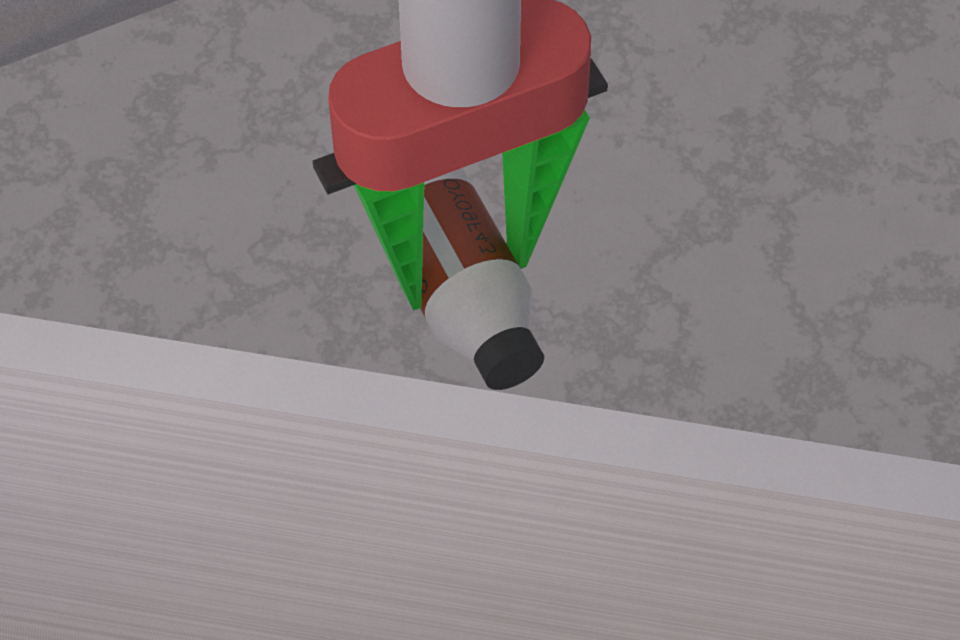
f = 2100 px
[request] Give me the range from the camera to point (x=875, y=354). (in m)
[reply] 1.95 metres
[request] So how far away from us is the bottle at (x=475, y=285) in this picture in m?
[reply] 0.96 metres
[request] Depth comparison between point (x=392, y=262) and point (x=733, y=294): which is farther?
[reply] Point (x=733, y=294)
[request] Depth reading at point (x=457, y=366) in m?
[reply] 1.95 metres
[request] depth from camera for point (x=393, y=14)
(in m)
[reply] 2.18 metres
[request] If I'm looking through this camera, how far away is point (x=19, y=237) in m?
[reply] 2.03 metres
[request] Let me know whether point (x=731, y=579) is farther from the camera than 1.8 metres. (Y/N)
[reply] N
[request] what's the real distance point (x=733, y=294) to the bottle at (x=475, y=285)
(in m)
[reply] 1.06 metres
